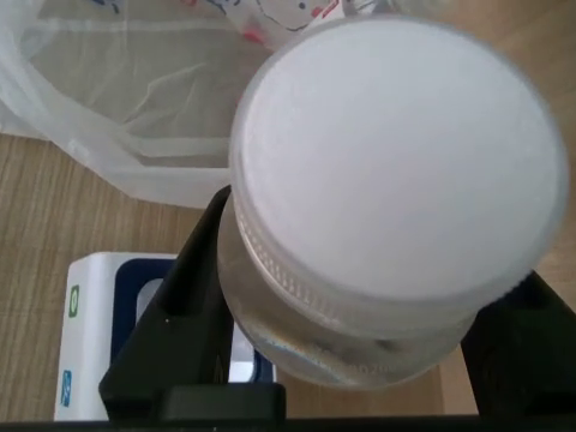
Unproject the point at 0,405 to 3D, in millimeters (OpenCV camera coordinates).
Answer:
(-154, 102, 214)

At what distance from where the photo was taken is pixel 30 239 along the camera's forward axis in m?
0.241

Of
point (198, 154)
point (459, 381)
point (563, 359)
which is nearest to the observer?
point (563, 359)

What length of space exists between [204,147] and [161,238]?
0.275 ft

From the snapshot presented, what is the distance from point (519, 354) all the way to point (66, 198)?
10.48 inches

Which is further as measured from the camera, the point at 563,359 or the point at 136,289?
the point at 136,289

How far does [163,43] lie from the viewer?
32.5 centimetres

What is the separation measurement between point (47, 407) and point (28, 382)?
18 mm

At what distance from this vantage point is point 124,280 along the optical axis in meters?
0.210

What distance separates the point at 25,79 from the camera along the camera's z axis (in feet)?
0.502

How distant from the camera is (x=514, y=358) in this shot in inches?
2.80

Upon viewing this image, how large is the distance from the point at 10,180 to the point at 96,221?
0.176ft

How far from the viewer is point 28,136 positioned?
0.814 feet

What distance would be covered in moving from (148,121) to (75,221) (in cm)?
9.2

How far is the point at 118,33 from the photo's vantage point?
0.307 m

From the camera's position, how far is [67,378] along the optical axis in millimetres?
207

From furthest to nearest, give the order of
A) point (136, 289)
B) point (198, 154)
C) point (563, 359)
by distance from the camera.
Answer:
point (198, 154) → point (136, 289) → point (563, 359)

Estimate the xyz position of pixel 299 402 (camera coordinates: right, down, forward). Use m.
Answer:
(0.010, 0.153, 0.320)

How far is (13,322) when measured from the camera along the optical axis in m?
0.226

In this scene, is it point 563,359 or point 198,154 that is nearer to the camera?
point 563,359

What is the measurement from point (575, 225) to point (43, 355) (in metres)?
0.420

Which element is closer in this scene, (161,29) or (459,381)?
(161,29)

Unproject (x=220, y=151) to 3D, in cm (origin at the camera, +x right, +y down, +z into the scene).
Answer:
(-5.6, -5.4, 32.8)
